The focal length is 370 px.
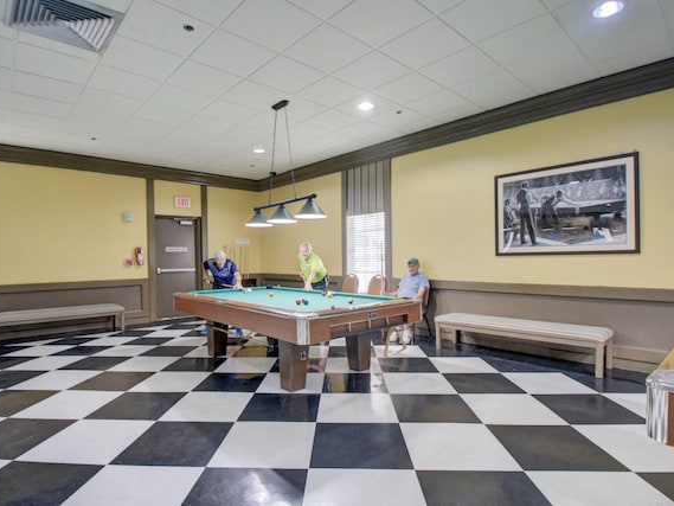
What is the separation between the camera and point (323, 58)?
10.4 ft

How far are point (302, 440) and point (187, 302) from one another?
7.90 feet

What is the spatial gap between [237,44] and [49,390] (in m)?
3.44

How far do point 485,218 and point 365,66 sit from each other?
2.41m

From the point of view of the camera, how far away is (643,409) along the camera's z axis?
284 cm

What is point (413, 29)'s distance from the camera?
9.23ft

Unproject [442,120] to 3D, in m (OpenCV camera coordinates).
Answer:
(1.34, -1.70, 4.77)

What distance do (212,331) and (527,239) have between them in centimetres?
378

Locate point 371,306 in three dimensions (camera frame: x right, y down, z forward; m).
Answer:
(0.29, 0.46, 3.16)

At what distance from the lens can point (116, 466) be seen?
2075 millimetres

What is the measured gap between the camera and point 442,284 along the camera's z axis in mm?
5055

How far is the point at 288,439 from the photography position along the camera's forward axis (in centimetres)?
240

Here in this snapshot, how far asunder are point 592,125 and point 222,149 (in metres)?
4.84

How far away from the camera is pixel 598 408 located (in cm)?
288

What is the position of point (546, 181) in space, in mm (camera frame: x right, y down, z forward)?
(2310, -786, 4163)

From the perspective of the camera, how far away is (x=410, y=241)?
540 centimetres

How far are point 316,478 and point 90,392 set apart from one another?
7.82 ft

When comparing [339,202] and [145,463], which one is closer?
[145,463]

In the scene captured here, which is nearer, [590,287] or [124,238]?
[590,287]

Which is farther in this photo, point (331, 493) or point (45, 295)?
point (45, 295)

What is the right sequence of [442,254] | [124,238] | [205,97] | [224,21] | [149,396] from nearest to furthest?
[224,21] < [149,396] < [205,97] < [442,254] < [124,238]

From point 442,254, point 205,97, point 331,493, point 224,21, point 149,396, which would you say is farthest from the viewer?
point 442,254

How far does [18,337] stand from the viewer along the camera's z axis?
5252mm
